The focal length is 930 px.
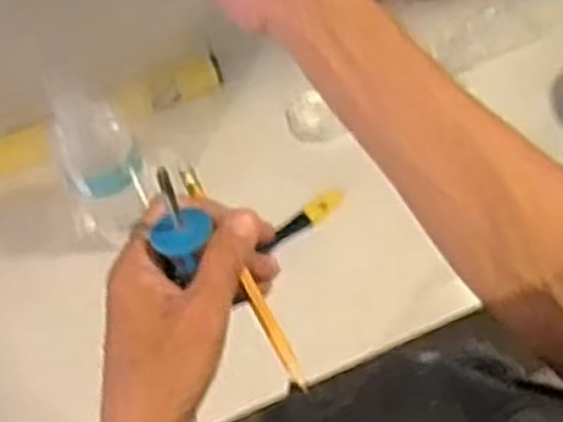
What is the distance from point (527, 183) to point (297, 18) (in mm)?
142

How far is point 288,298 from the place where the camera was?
1024 mm

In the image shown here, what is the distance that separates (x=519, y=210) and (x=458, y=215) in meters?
0.031

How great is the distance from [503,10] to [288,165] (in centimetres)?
33.0

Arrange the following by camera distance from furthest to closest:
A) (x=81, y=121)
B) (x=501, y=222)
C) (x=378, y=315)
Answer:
(x=378, y=315), (x=81, y=121), (x=501, y=222)

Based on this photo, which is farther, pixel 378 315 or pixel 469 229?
pixel 378 315

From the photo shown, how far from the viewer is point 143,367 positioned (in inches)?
17.10

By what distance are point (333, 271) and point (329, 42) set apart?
581mm

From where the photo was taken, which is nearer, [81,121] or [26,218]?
[81,121]

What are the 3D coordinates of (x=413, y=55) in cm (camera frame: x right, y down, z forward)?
(6.6, -7.7, 45.4)

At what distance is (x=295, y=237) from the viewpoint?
105.1 cm

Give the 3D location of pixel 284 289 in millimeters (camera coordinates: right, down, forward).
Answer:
(4, 86, 1031)

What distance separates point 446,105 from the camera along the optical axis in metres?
0.448

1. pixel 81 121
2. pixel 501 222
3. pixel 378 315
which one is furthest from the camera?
pixel 378 315

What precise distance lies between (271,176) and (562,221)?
0.662 meters

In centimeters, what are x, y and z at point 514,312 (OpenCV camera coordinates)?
(11.4, 5.0, 44.5)

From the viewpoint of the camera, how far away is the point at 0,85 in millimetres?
1218

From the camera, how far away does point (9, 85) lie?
121.8cm

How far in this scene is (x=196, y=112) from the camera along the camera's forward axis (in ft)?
3.644

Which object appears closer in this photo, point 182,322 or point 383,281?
point 182,322

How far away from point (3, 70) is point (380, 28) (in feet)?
2.815

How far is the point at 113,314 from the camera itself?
0.459m

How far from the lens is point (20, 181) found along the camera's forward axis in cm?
104.4
